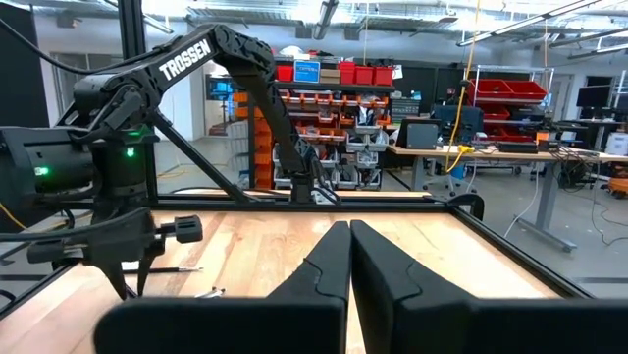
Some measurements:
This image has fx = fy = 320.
[request] Give the depth of point [460, 46] relative to the camera. [mm] Just the number.
[reply] 4799
[request] Estimate how far point [442, 23] lies from point [479, 152] in the physical scene. [mm] Just the number.
[reply] 3195
[request] How far does point [375, 280] sit from point [460, 46] (mm)? Just the number.
[reply] 5591
